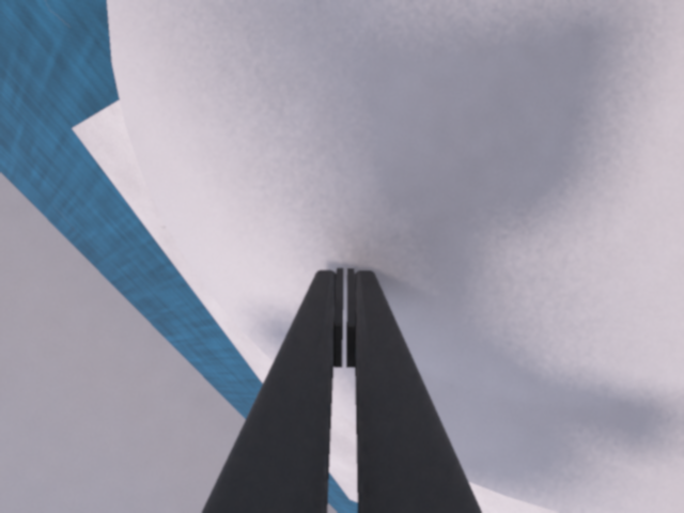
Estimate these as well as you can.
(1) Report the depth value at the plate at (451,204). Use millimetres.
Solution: 104 mm.
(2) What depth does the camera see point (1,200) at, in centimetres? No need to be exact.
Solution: 45 cm.
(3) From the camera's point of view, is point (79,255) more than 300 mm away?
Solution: Yes.
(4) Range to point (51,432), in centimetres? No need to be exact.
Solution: 44 cm.
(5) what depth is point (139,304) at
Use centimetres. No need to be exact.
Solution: 28 cm.
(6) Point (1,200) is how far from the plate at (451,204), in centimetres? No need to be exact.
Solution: 54 cm.
